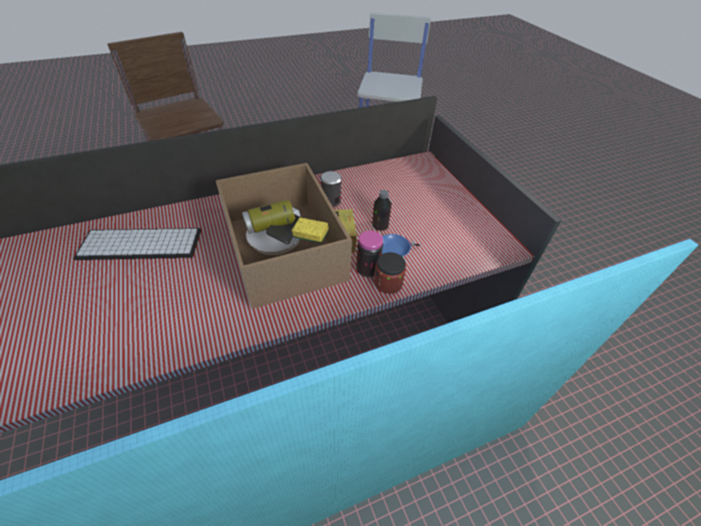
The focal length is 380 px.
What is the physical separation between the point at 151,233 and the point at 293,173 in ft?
1.66

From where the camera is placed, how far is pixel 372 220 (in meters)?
1.31

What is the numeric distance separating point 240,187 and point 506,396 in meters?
1.04

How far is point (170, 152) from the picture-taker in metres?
1.30

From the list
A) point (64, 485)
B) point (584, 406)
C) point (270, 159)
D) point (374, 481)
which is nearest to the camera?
point (64, 485)

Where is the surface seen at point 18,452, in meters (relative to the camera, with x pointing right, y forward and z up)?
(-1.277, 1.476, -0.730)

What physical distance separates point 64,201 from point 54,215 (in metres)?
0.07

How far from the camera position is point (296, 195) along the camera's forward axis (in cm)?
135.7

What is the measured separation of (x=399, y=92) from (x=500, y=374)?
2304 millimetres

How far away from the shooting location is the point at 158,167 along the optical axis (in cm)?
132.2

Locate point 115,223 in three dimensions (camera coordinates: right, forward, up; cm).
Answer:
(-80.2, 130.7, 13.3)

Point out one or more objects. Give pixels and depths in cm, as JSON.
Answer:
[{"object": "jar", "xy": [269, 216], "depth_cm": 109.6}, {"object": "sponge", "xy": [310, 230], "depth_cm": 109.7}, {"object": "keyboard", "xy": [138, 244], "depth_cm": 122.1}, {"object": "bowl", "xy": [396, 245], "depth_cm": 126.9}]

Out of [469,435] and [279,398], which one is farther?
[469,435]

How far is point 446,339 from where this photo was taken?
0.66 metres

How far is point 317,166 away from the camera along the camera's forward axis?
1.57 metres

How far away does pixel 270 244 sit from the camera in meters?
1.25

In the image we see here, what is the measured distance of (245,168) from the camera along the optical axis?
145.3 cm

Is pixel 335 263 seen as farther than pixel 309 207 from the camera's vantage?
No
